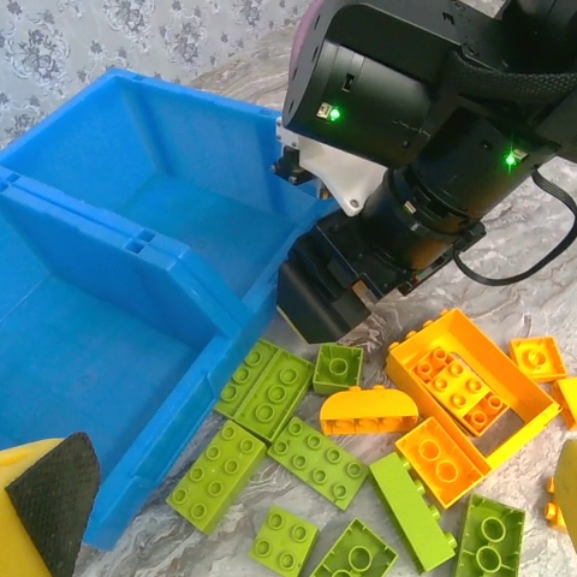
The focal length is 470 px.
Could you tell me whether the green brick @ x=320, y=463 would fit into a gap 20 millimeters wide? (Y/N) N
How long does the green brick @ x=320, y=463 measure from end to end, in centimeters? It's 6.4 centimeters long.
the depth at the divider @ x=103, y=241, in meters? About 0.304 meters.
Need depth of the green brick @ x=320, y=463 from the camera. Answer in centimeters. About 31.1 centimeters.
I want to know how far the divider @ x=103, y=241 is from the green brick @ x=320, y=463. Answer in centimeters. About 20.2 centimeters, straight-line.
